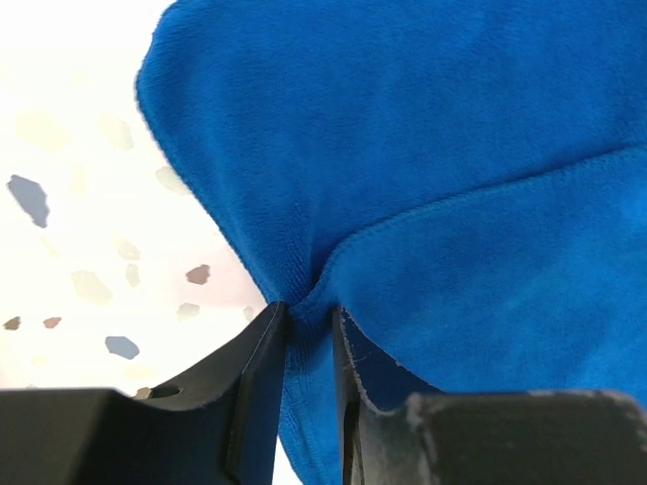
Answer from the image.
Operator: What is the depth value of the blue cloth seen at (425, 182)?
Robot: It's roughly 15.8 centimeters from the lens.
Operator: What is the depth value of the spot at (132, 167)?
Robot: It's roughly 15.1 centimeters from the lens.
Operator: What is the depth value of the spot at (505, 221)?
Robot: It's roughly 16.2 centimeters from the lens.
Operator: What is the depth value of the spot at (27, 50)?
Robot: It's roughly 13.4 centimeters from the lens.
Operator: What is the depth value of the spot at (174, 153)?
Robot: It's roughly 14.2 centimeters from the lens.
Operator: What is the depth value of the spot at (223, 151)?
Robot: It's roughly 14.4 centimeters from the lens.
